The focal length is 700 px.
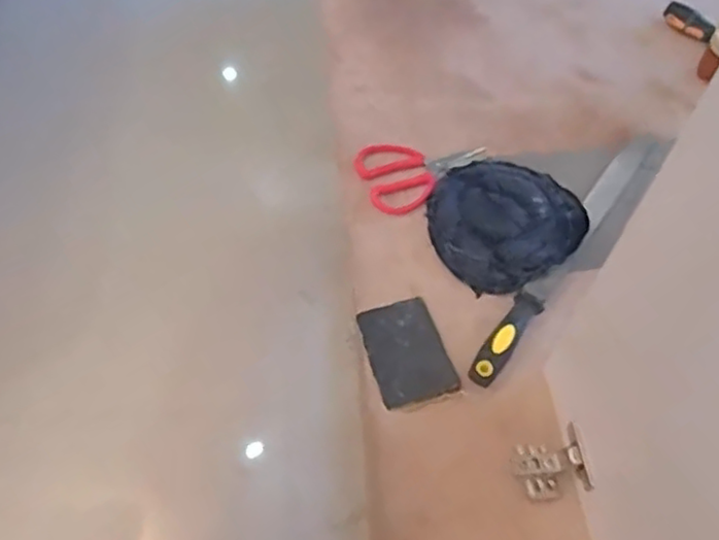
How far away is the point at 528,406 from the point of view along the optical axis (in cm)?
68.0

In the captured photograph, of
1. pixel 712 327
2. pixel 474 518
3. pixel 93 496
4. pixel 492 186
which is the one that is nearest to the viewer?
pixel 712 327

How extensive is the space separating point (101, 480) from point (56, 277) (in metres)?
0.480

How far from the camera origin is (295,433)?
1.419 metres

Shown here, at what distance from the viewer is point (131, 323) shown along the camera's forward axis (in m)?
1.586

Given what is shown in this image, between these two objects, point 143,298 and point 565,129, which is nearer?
point 565,129

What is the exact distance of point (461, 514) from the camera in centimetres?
62.4

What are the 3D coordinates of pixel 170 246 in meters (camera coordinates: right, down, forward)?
(-0.442, -0.054, 1.635)

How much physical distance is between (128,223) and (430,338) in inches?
44.69

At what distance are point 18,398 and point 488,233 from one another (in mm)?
1201

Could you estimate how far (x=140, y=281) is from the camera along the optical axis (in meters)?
1.609

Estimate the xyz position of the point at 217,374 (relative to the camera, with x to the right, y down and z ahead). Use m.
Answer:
(-0.308, 0.228, 1.520)

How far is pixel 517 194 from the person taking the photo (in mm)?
804

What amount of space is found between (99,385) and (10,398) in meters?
0.191

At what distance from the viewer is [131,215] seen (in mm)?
1654

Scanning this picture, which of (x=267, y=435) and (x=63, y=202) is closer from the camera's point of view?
(x=267, y=435)

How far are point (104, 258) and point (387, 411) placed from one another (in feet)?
3.766

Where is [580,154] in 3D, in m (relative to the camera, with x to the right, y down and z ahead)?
(0.269, -0.141, 0.851)

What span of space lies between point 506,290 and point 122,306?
1099mm

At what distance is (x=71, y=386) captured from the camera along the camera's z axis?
1530 mm

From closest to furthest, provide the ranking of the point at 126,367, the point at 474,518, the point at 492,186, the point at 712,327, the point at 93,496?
the point at 712,327, the point at 474,518, the point at 492,186, the point at 93,496, the point at 126,367

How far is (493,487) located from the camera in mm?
636
